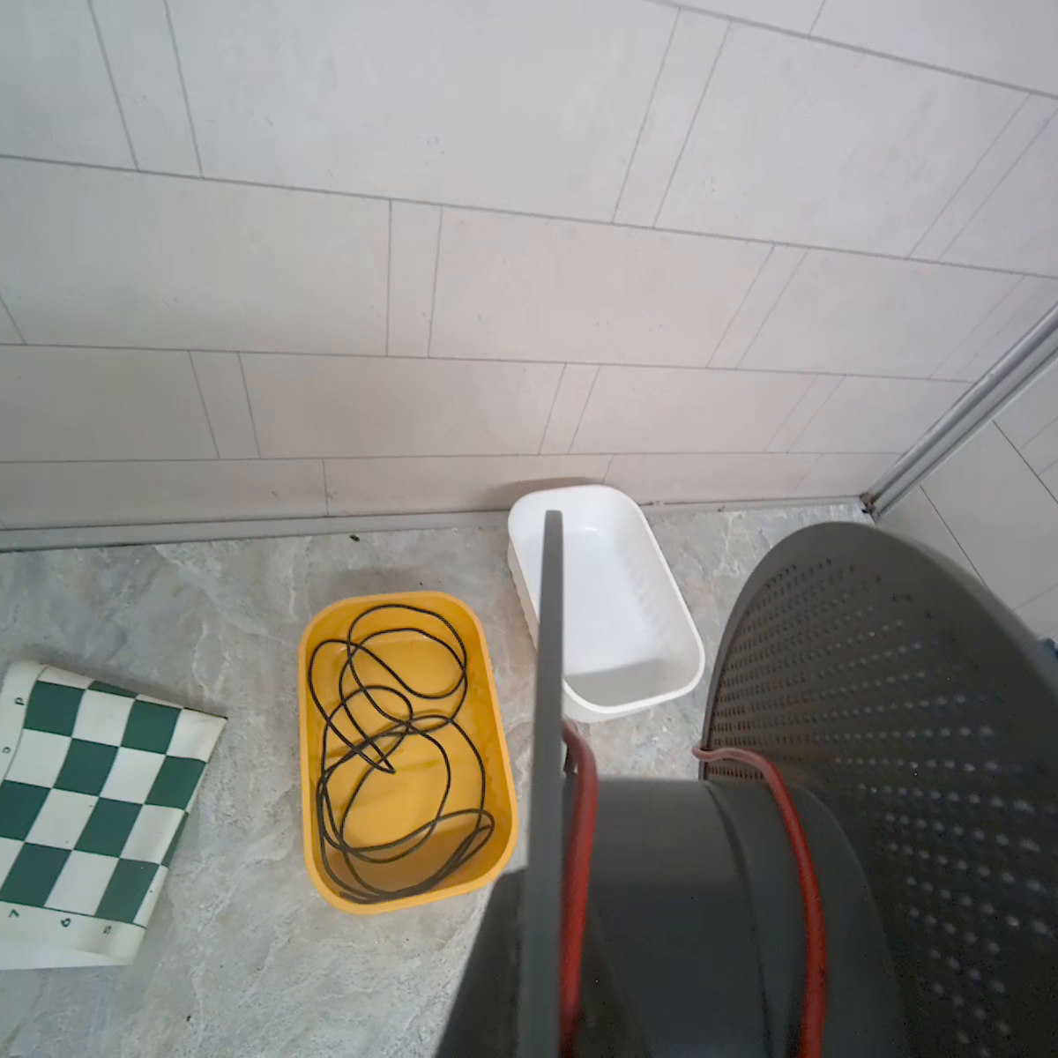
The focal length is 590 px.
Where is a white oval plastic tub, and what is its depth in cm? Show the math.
Location: (630, 633)
Endpoints: (554, 490), (646, 707)
Size in the image = sqrt((646 - 554)^2 + (707 - 490)^2) = 236 px
True size: about 24.4 cm
Depth = focal length * true size / size in the image = 590 * 24.4 / 236 = 61.0 cm
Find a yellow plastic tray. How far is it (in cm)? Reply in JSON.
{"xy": [395, 802], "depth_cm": 52.1}
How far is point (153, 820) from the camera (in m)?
0.457
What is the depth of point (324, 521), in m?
0.659
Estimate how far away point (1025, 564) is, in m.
0.730
